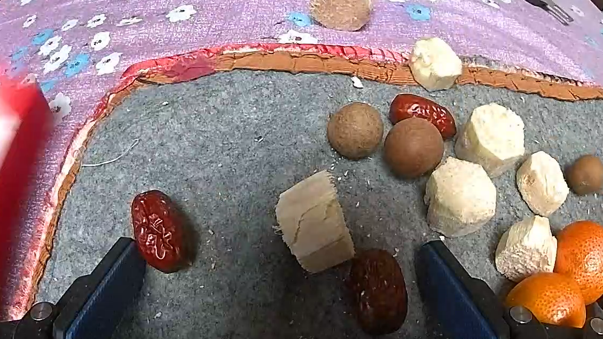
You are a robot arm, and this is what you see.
In order to be centred horizontally, the dark red date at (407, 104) would have to be shifted to the left.
As the camera sees it, getting the round brown rough-skinned fruit at (353, 131) to the dark red date at (407, 104) takes a move of 26 mm to the right, 13 mm up and 11 mm forward.
